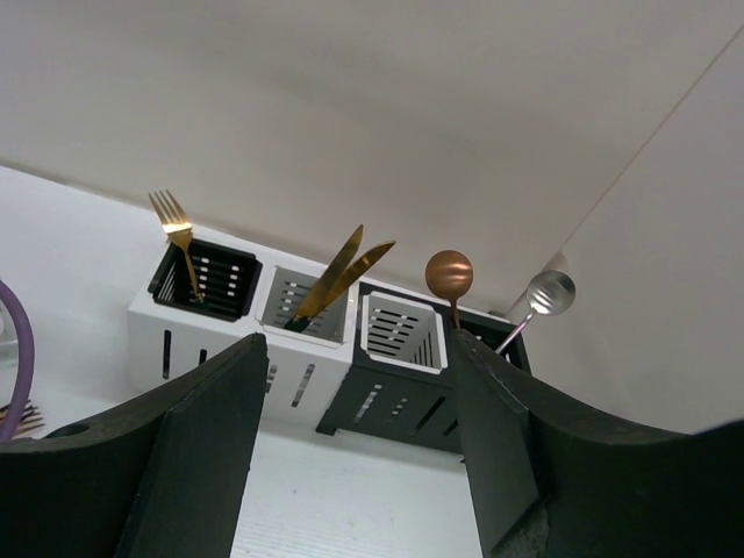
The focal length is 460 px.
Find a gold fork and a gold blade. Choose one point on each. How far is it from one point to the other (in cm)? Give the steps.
Gold fork: at (177, 226), depth ≈ 41.6 cm
Gold blade: at (310, 307), depth ≈ 44.9 cm
Offset across the image ≈ 14.0 cm
Depth offset = 44.9 − 41.6 = 3.3 cm
Straight-line distance = √(offset across the image² + depth offset²) = √(14.0² + 3.3²) = 14.4 cm
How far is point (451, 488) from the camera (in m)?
0.49
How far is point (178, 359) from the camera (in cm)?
40.2
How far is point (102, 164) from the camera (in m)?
0.58
